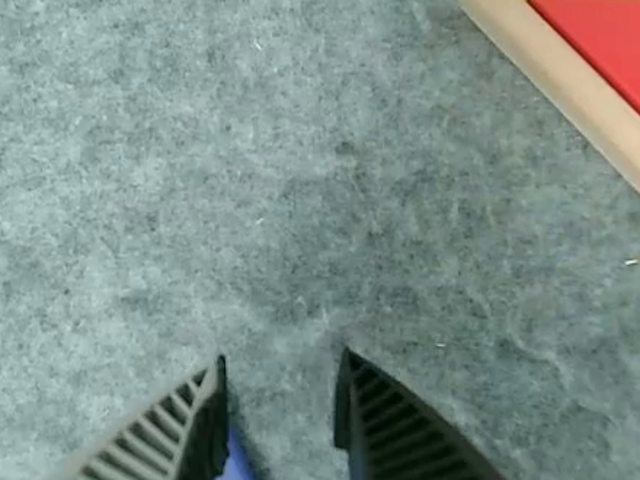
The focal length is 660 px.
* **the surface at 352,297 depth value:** 7.2 inches
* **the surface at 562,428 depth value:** 6.9 inches
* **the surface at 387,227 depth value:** 7.4 inches
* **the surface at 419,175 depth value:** 7.5 inches
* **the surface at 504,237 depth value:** 7.3 inches
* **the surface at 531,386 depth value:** 7.0 inches
